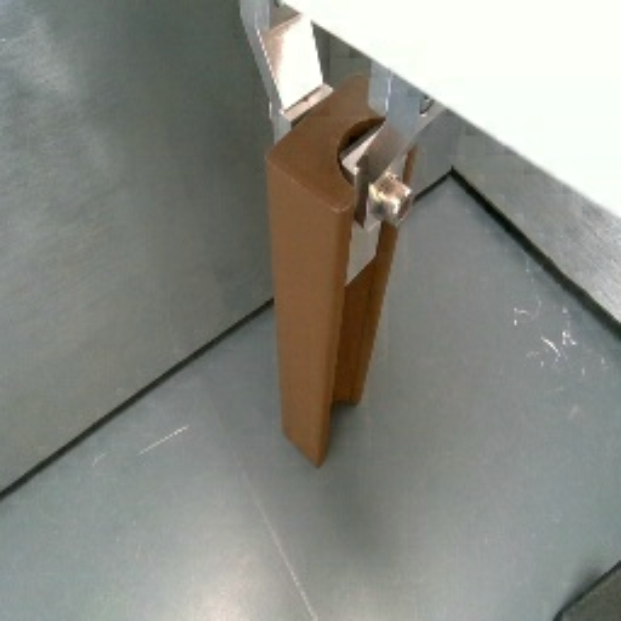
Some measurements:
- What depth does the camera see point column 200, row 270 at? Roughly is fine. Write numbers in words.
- twenty-four centimetres
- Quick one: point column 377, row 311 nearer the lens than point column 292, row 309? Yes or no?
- no
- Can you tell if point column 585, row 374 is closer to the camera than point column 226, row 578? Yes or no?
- no
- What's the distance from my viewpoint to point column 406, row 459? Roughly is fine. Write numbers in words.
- twenty-three centimetres
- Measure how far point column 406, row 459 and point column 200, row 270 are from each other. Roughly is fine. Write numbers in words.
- fifteen centimetres
